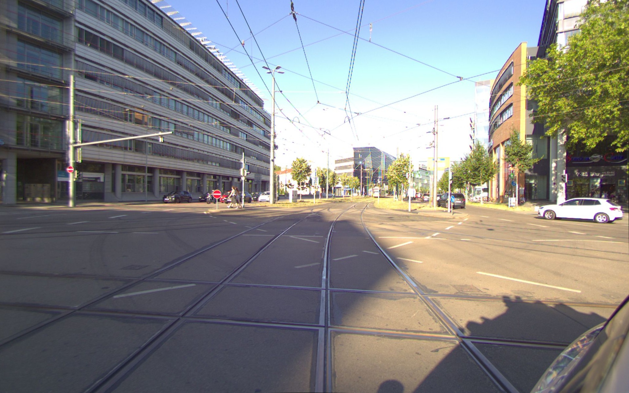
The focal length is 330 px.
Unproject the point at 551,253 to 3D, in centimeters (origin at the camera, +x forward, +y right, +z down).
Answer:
(801, 593, 145)

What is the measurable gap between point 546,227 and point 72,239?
1815cm

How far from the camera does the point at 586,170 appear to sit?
1748 inches

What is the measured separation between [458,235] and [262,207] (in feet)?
62.6

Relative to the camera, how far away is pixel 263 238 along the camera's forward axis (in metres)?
10.3

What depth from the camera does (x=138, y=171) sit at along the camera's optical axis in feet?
133

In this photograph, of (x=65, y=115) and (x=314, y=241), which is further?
(x=65, y=115)

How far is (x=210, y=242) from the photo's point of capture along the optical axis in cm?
938

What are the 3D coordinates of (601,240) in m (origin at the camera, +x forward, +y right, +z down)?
(10.03, 8.99, 1.43)

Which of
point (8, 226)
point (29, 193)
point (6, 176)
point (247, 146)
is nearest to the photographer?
point (8, 226)

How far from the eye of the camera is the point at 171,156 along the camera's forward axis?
4549cm

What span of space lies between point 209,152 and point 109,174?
65.0 feet

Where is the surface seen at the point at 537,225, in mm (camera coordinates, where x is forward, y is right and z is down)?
(15154, 10572, 1458)

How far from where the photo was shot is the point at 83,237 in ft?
33.0

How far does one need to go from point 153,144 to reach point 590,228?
43044 mm

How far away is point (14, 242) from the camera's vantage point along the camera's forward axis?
897 centimetres

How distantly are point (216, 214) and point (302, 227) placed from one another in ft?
29.5

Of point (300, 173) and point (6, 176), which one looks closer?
point (6, 176)

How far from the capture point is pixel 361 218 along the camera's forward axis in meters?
18.2

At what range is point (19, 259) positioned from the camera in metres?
6.89

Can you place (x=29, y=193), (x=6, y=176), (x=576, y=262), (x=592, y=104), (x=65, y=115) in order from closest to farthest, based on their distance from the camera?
(x=576, y=262)
(x=592, y=104)
(x=6, y=176)
(x=65, y=115)
(x=29, y=193)

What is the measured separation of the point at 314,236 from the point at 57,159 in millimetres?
34054

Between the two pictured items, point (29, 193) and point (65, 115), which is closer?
point (65, 115)
